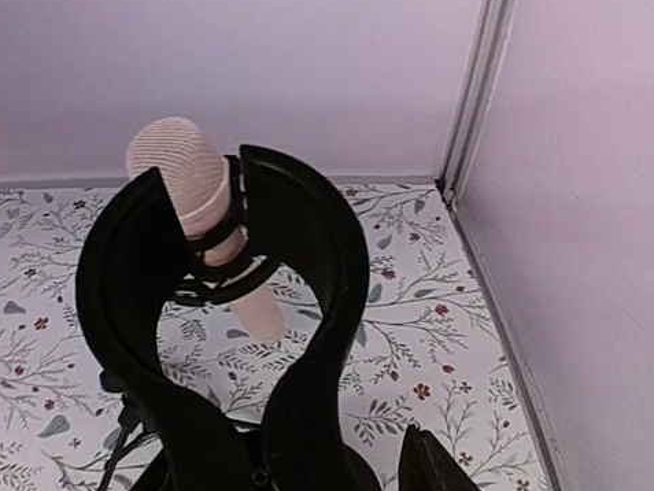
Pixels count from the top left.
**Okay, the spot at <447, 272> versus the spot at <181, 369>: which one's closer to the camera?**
The spot at <181, 369>

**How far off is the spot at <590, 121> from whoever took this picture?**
38.8 cm

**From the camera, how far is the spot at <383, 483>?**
36.4 cm

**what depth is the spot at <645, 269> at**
32.6 cm

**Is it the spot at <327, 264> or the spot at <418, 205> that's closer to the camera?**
The spot at <327, 264>

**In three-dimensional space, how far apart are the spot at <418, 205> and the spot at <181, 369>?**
37.4 cm

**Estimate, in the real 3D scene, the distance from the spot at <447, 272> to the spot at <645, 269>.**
24.7 cm

